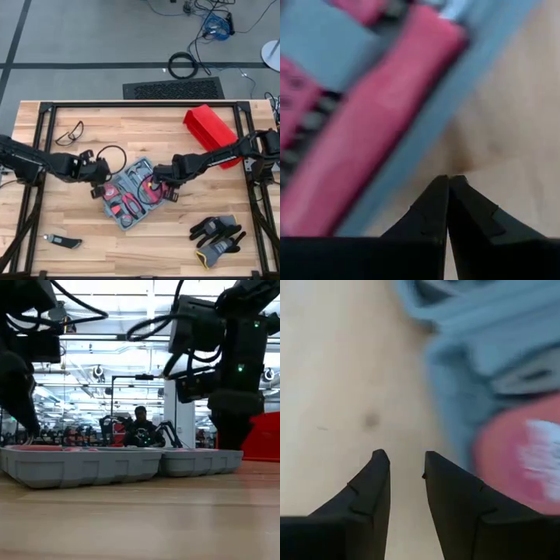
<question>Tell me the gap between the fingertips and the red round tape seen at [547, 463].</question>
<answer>6.9cm</answer>
